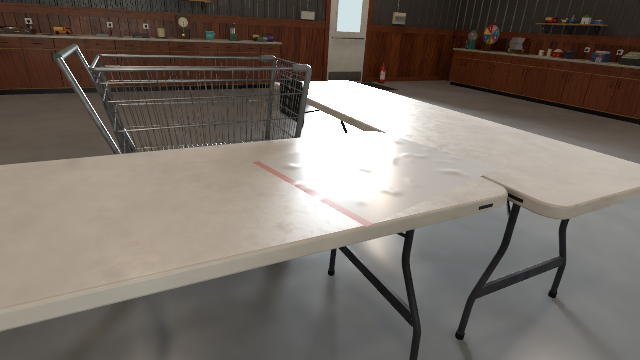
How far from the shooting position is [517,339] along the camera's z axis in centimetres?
154.5

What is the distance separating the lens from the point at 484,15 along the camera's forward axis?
852.1 centimetres

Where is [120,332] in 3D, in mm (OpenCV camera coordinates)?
(-813, 622, 1473)

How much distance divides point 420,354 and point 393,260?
2.071ft

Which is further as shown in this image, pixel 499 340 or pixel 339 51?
pixel 339 51

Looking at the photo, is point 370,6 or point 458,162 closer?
point 458,162

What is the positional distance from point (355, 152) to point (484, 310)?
3.283 ft

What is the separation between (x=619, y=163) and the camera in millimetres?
1457

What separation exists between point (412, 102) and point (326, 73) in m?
5.995

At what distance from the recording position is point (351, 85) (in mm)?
3051

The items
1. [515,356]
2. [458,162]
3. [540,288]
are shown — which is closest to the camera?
[458,162]

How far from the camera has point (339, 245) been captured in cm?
87.1

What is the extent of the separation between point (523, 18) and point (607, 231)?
6892 mm

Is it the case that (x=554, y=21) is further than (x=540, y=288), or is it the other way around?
(x=554, y=21)

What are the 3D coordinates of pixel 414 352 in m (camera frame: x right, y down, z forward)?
(0.345, 0.629, 1.318)

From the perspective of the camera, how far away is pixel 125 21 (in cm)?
615.2

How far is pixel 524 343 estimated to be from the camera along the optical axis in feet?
5.008

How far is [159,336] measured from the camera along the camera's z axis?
1.464 meters

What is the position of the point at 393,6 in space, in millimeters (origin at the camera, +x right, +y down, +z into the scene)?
(1697, -4005, 8341)

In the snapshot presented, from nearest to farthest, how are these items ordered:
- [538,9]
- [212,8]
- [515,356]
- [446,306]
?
[515,356]
[446,306]
[212,8]
[538,9]

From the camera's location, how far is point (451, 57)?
9530 mm

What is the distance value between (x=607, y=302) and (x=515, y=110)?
5283 mm

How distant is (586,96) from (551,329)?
6.307 metres
